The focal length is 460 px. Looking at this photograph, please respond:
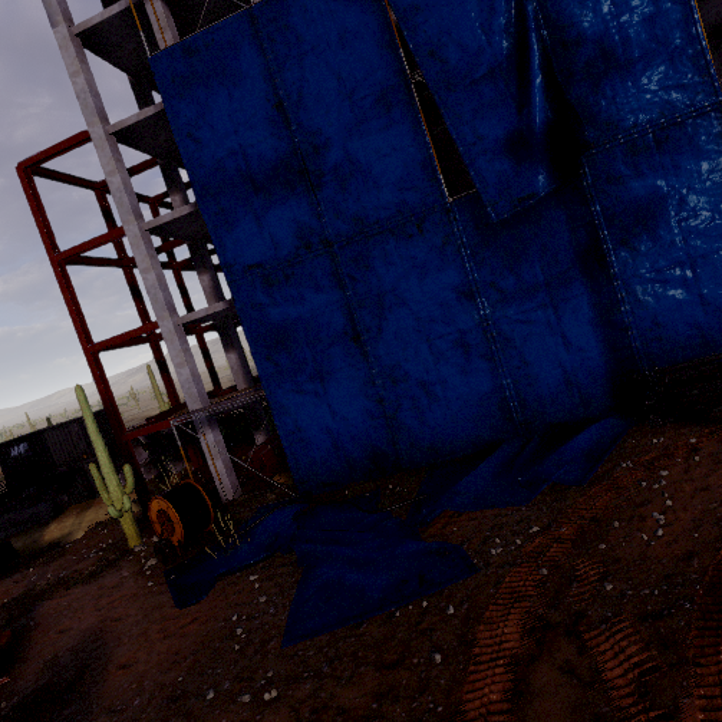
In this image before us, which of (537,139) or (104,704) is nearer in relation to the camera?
(104,704)

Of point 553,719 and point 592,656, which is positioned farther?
point 592,656

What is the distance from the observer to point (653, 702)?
18.0 feet

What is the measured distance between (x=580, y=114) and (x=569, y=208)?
2.72 meters

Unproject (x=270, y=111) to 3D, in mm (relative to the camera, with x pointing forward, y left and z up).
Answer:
(14811, 2927, 8193)

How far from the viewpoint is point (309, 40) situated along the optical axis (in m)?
14.2

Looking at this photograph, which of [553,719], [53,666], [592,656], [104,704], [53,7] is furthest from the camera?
[53,7]

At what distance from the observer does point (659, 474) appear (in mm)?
10028

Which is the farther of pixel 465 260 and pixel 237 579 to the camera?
pixel 465 260

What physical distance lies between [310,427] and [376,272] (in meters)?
5.85

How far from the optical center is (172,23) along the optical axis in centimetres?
1732

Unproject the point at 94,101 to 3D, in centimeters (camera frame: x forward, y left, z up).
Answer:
(1816, 1040, 1022)

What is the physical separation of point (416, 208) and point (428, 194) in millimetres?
563

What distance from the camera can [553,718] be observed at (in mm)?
5876

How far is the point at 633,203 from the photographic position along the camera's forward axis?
12.8 m

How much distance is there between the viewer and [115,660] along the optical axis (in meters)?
10.8

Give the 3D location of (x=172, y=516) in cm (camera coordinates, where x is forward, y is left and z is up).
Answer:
(1484, 575, -473)

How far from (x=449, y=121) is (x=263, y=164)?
6.22 m

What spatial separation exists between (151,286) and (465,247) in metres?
12.6

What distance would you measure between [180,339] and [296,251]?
22.6 ft

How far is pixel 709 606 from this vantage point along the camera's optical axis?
20.8ft

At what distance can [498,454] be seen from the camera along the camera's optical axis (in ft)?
45.0

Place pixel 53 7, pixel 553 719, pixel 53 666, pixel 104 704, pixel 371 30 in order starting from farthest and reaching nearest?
pixel 53 7
pixel 371 30
pixel 53 666
pixel 104 704
pixel 553 719
